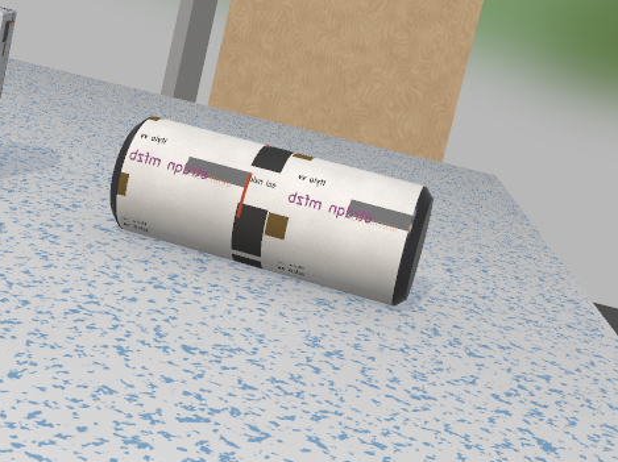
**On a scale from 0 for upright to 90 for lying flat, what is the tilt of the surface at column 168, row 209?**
roughly 17°

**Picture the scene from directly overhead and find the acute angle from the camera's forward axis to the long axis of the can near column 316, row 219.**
roughly 81°

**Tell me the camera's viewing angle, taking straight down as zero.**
roughly 79°

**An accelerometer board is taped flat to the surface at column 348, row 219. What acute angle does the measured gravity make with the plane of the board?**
roughly 19°

